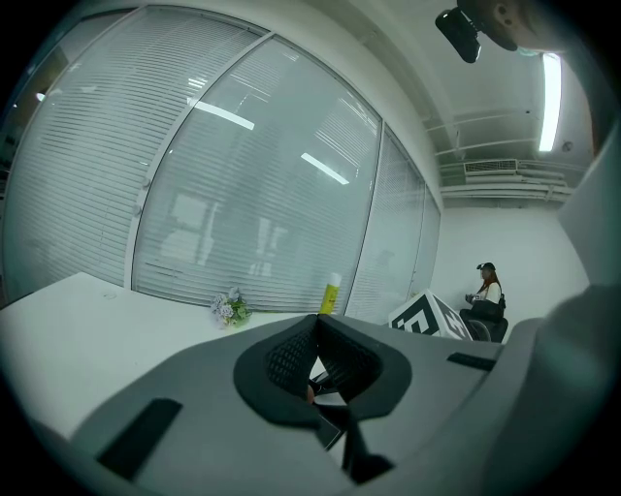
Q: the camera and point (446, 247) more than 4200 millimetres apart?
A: Nope.
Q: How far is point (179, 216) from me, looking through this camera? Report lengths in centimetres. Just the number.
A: 40.1
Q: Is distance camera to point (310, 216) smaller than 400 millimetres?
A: Nope.
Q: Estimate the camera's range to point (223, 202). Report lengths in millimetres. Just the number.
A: 483
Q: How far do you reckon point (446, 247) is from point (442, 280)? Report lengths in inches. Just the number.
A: 23.4
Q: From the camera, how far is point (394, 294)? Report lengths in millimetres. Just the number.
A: 1268
